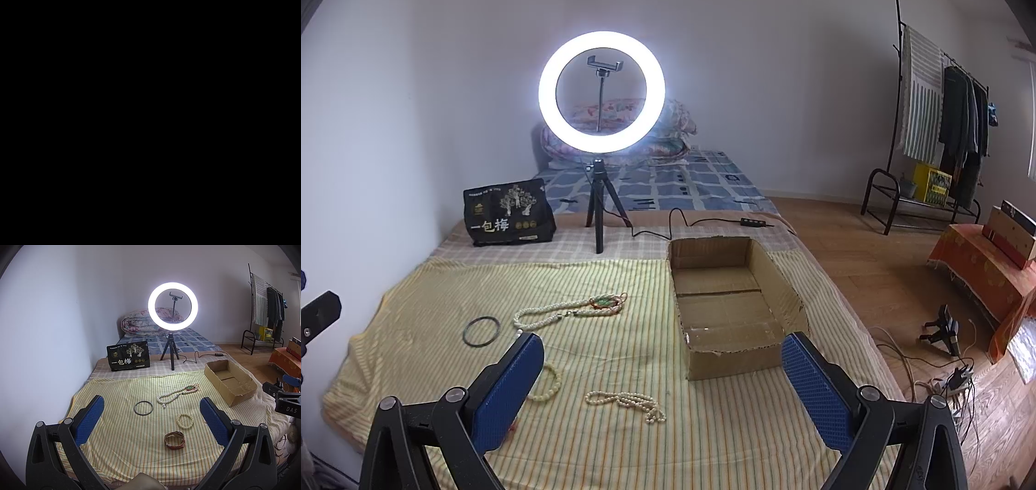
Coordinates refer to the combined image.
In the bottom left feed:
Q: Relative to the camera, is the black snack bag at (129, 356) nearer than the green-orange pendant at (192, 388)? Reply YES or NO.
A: NO
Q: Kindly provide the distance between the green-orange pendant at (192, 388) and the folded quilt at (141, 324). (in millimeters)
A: My estimate is 1034 millimeters.
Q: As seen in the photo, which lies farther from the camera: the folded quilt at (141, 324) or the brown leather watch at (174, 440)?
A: The folded quilt sits farther back.
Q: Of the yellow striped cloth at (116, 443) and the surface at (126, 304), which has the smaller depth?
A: The yellow striped cloth at (116, 443) is closest.
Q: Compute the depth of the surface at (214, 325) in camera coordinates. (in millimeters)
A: The depth is 1773 millimeters.
